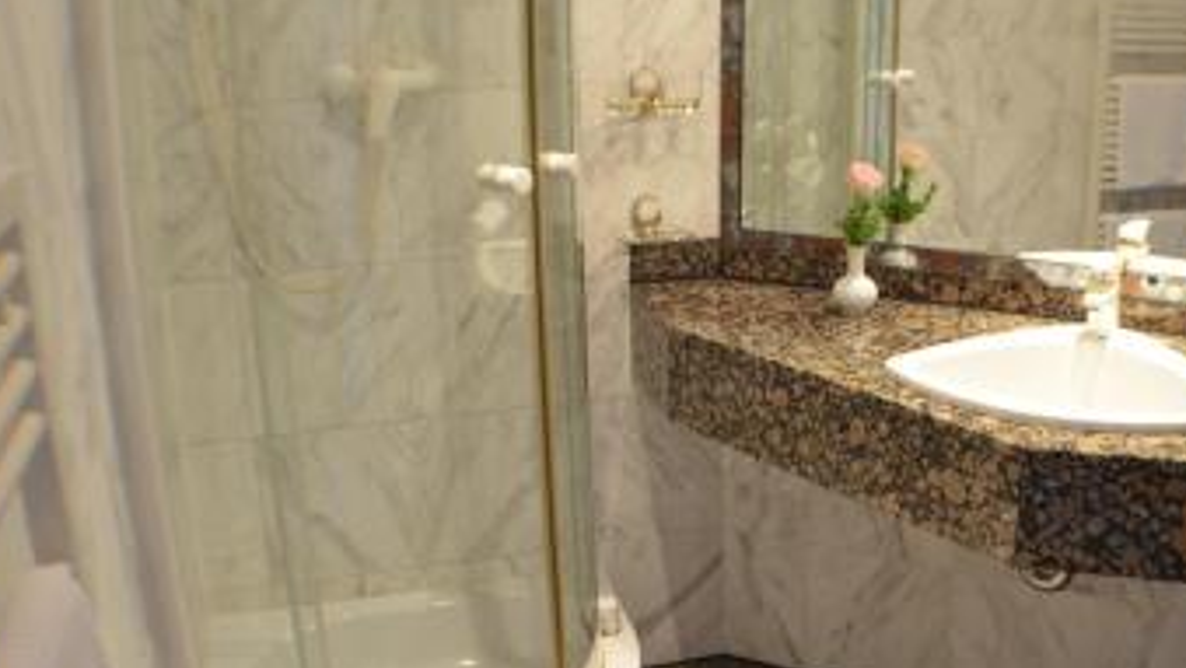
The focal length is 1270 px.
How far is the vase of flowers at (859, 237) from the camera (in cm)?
235.2
